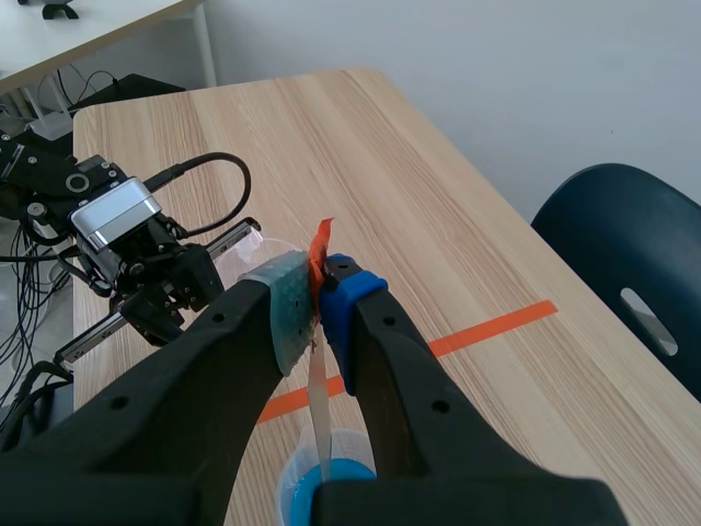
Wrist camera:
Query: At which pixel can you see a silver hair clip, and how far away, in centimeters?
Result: silver hair clip not found
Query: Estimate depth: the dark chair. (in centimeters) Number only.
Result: 58.6
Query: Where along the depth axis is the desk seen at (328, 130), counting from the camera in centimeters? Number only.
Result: 75.7
